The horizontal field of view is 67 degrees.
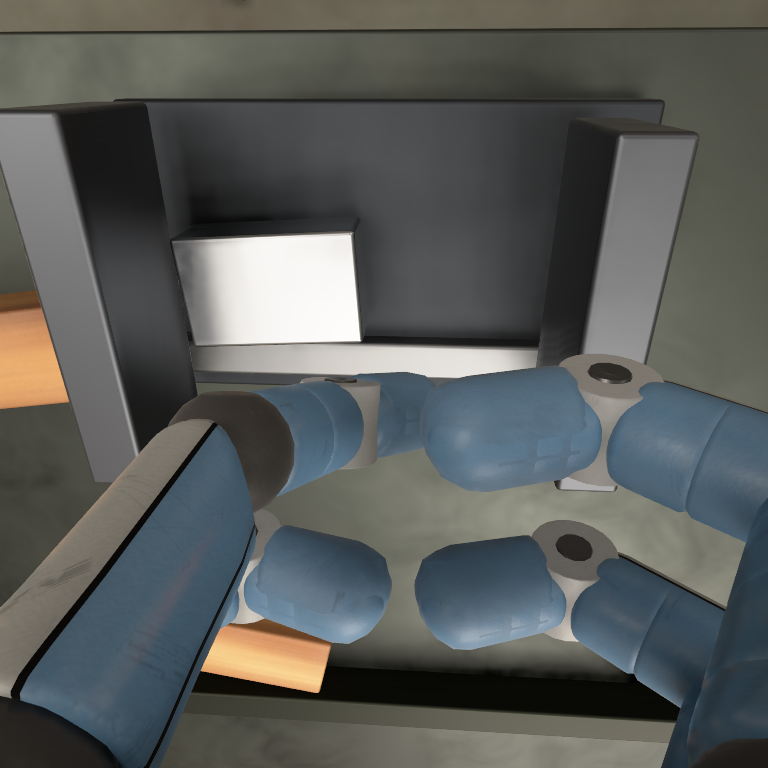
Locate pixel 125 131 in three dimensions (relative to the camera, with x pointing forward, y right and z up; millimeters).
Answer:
(196, -88, 86)

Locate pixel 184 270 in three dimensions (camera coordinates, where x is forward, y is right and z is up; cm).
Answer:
(23.6, -8.2, 4.6)

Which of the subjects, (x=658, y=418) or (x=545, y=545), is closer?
(x=658, y=418)

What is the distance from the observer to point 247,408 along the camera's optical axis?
0.08 meters

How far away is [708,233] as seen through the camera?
26.3 centimetres

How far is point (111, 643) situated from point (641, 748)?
0.53m

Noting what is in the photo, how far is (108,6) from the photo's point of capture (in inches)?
38.53

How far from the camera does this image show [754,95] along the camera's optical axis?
237 millimetres

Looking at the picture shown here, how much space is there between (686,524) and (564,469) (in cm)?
30.4

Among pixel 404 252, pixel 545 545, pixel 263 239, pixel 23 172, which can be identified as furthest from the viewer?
pixel 404 252

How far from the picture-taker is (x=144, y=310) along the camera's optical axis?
213 mm

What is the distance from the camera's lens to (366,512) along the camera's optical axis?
353 mm

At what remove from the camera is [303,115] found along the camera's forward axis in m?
0.23

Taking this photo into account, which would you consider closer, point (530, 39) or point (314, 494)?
point (530, 39)

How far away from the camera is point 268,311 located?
0.24 m

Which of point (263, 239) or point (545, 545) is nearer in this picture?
point (545, 545)

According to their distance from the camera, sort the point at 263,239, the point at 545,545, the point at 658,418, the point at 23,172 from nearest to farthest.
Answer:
1. the point at 658,418
2. the point at 545,545
3. the point at 23,172
4. the point at 263,239

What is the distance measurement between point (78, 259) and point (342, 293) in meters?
0.10

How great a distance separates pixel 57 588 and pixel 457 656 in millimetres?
407

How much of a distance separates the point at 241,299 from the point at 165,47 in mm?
111

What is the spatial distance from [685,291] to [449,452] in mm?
241

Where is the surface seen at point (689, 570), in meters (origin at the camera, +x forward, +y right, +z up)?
(0.359, 0.190, -0.116)

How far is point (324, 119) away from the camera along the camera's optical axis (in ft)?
0.76
